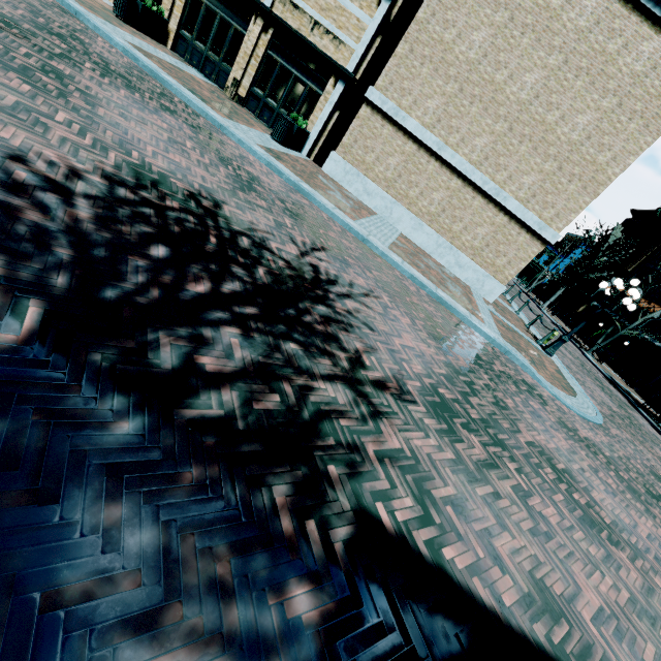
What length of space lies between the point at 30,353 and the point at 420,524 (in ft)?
9.80

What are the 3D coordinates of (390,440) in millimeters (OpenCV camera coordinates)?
(603, 1097, 3297)

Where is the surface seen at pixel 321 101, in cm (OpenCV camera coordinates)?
(-36, -929, 1342)

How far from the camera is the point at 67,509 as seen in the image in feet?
4.98

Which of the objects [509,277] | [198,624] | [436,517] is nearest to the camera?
[198,624]

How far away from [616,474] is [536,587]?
226 inches

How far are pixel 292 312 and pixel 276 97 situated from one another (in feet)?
46.3

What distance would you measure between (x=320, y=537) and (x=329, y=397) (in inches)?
51.6

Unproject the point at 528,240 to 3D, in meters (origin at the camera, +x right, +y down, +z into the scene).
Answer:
(7.90, -3.61, 13.20)

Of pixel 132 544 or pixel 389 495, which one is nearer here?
pixel 132 544

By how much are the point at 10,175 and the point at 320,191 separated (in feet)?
27.5

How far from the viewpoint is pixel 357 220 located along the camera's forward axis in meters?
10.3

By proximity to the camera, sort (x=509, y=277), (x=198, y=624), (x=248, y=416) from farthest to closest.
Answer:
(x=509, y=277), (x=248, y=416), (x=198, y=624)

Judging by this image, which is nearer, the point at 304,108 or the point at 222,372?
the point at 222,372

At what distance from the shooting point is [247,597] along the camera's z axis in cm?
167

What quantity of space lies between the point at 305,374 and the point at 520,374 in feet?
24.0

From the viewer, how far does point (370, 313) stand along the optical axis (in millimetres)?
5516

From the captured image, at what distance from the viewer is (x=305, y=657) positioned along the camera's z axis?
5.33ft

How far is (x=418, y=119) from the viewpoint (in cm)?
1277

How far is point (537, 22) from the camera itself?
1091 cm

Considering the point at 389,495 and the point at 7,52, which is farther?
the point at 7,52

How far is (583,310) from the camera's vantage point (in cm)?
3866

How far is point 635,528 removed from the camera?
17.6ft
